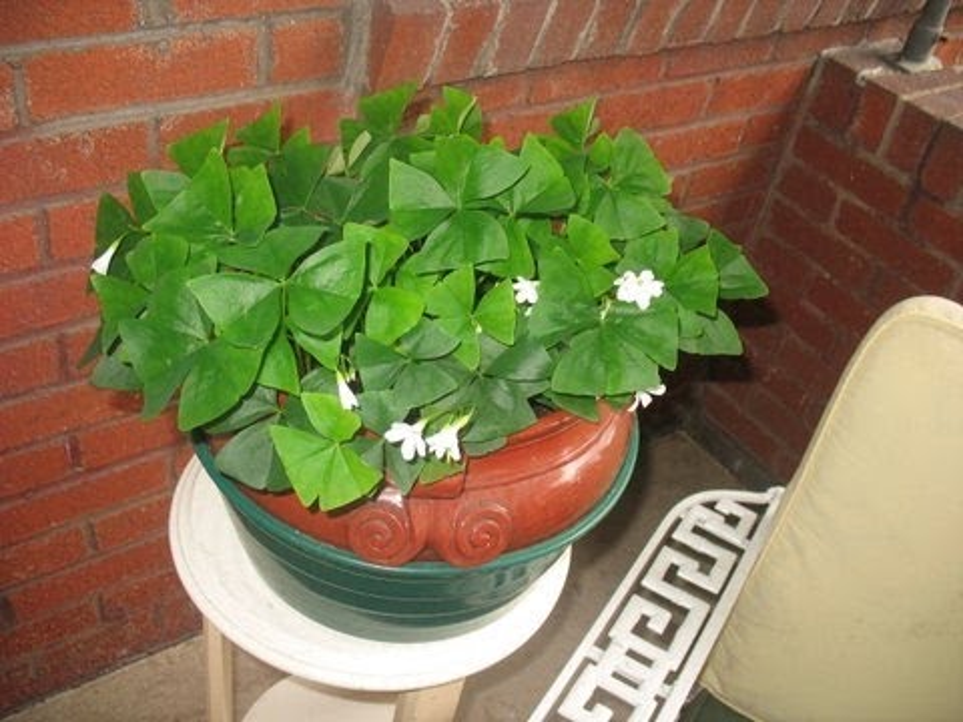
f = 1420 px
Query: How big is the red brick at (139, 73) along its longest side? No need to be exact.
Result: 19 cm.
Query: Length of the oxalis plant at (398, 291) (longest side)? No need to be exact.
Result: 46 cm.
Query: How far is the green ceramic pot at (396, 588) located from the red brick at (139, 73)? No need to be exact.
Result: 48 cm.
